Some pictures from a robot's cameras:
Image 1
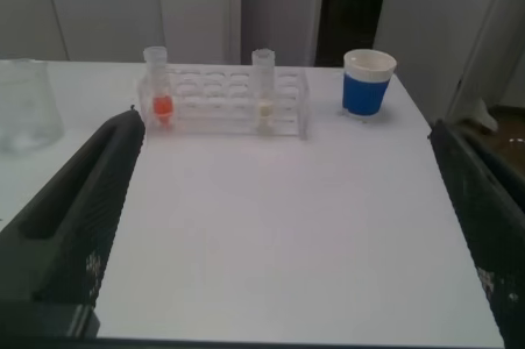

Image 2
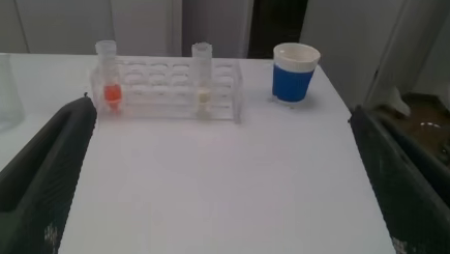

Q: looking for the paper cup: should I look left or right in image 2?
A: right
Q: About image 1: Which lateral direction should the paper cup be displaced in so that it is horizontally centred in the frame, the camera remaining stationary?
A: left
